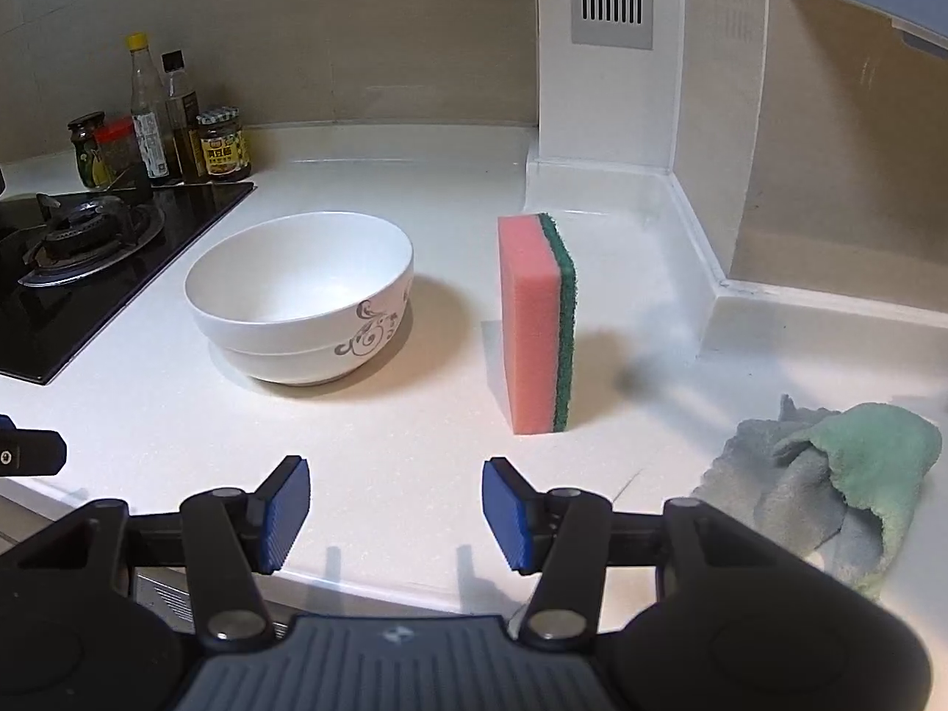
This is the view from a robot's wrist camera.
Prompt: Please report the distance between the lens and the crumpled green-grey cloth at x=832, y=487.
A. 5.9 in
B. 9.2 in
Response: B.

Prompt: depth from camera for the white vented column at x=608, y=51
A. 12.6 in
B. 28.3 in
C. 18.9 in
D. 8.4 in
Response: C.

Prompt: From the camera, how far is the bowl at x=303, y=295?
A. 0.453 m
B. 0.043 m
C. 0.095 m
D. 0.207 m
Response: A.

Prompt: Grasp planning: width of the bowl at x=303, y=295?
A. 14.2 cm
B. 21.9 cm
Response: A.

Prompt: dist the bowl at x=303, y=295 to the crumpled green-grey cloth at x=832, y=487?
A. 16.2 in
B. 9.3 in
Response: A.

